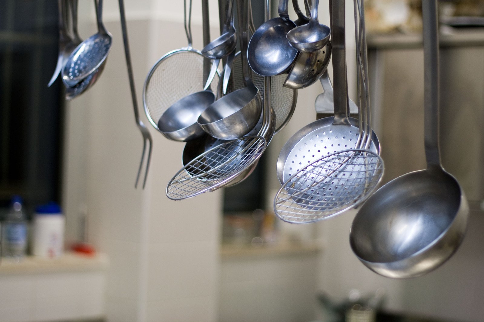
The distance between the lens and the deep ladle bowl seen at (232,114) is 1139 mm.
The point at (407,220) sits 1143 mm from the camera.
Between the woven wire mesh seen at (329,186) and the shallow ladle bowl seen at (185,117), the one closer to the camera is the woven wire mesh.
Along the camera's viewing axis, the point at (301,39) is 1107 mm out.
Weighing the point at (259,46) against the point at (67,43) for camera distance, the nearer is the point at (259,46).
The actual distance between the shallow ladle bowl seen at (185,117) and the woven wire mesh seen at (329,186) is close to 300 mm.
